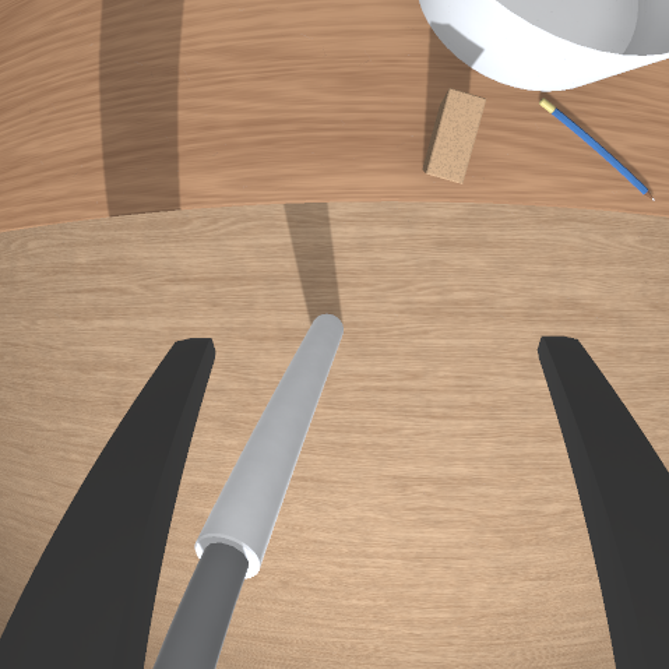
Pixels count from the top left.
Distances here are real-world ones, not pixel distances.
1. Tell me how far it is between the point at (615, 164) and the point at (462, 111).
approx. 18 cm
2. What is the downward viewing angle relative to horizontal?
approx. 67°
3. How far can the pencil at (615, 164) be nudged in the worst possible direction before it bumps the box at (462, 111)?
approx. 6 cm
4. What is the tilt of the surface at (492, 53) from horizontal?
approx. 90°
